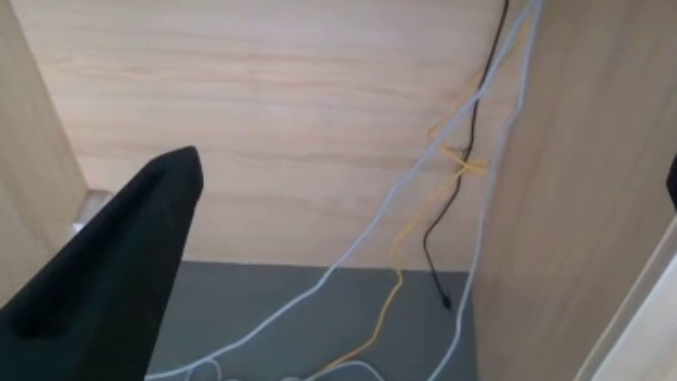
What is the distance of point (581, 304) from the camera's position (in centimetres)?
64.2

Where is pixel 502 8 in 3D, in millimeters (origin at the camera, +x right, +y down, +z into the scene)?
(227, -249, 848)

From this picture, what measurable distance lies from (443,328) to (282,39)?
24.46 inches

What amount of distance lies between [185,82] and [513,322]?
618 millimetres

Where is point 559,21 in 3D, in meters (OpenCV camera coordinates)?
(0.273, -0.207, 0.752)

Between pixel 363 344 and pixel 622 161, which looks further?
pixel 363 344

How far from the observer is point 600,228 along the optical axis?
1.982 ft

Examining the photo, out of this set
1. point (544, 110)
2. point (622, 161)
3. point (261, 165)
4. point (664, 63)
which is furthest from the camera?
point (261, 165)

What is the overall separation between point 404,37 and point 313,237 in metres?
0.483

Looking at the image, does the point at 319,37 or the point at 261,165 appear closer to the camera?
the point at 319,37

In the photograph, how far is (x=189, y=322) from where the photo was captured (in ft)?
4.035

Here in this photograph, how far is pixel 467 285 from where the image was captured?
1233 mm

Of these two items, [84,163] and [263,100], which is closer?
[263,100]

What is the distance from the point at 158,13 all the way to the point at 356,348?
66.9 cm

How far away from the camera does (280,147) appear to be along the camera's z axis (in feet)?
3.527

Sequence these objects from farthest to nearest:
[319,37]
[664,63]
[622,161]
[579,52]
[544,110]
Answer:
[319,37]
[544,110]
[579,52]
[622,161]
[664,63]

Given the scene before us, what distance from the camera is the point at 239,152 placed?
1.095 meters

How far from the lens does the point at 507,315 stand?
3.104 feet

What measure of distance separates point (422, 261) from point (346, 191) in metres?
0.242

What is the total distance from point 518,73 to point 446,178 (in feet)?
0.817

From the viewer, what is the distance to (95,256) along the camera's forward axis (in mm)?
98

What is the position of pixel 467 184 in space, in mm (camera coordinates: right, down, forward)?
(227, -10, 1081)

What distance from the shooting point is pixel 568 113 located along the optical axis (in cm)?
71.2
